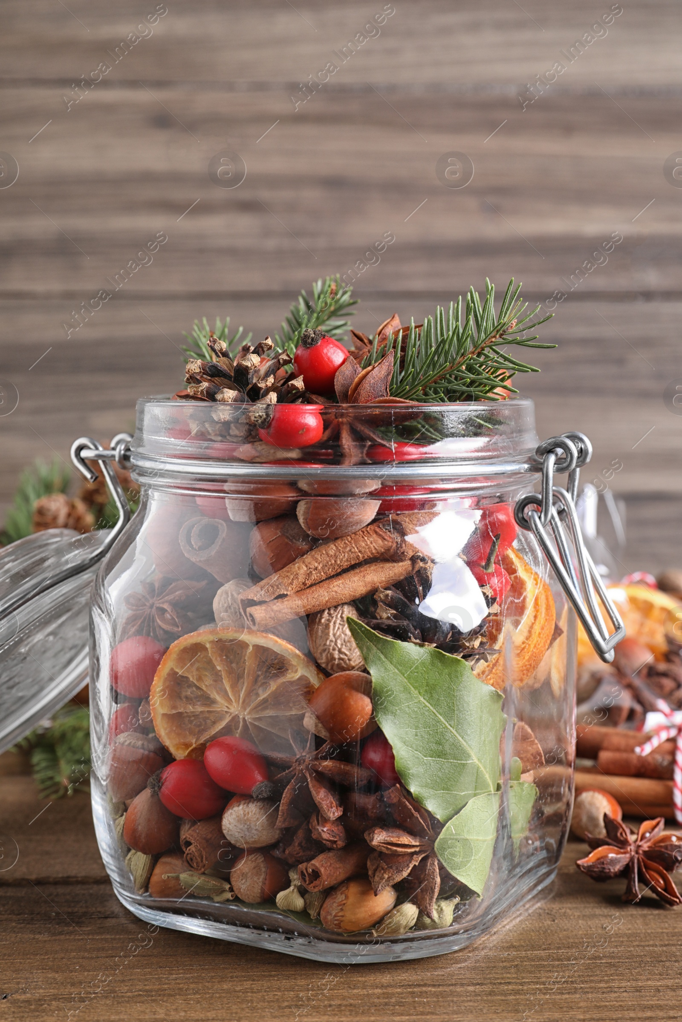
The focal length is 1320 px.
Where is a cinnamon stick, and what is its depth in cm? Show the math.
Location: (342, 556)
Opposite edges: (244, 599), (434, 515)
Size in pixels = √((434 - 244)² + (599 - 515)²) = 208 px
Physical size ≈ 4.7 cm
Depth = focal length · physical size / size in pixels = 1320 · 4.7 / 208 = 29.8 cm
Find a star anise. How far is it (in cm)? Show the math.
Location: (405, 851)
Opposite edges: (393, 788), (429, 918)
Size in pixels = √((429 - 393)² + (918 - 788)²) = 135 px
Physical size ≈ 3.0 cm
Depth = focal length · physical size / size in pixels = 1320 · 3.0 / 135 = 29.3 cm
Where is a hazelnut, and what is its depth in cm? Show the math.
Location: (336, 515)
Opposite edges: (298, 518), (377, 510)
Size in pixels = √((377 - 298)² + (518 - 510)²) = 79 px
Physical size ≈ 1.8 cm
Depth = focal length · physical size / size in pixels = 1320 · 1.8 / 79 = 30.1 cm
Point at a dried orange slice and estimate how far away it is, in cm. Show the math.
Location: (231, 691)
Opposite edges: (149, 699), (319, 683)
Size in pixels = √((319 - 149)² + (699 - 683)²) = 171 px
Physical size ≈ 3.9 cm
Depth = focal length · physical size / size in pixels = 1320 · 3.9 / 171 = 30.1 cm
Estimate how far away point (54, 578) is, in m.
0.351
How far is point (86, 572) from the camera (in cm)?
35.9
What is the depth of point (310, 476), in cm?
29.9
